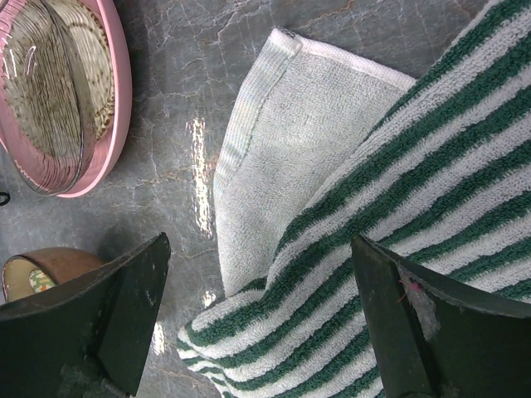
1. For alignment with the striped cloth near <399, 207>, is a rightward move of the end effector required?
Yes
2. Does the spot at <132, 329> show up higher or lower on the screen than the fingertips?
Lower
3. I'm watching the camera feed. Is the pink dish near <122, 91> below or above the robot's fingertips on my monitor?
Above
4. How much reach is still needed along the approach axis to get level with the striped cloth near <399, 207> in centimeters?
0.8 centimeters
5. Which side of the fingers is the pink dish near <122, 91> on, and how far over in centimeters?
Left by 8.8 centimeters
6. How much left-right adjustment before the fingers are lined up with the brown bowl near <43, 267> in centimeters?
Left by 16.9 centimeters
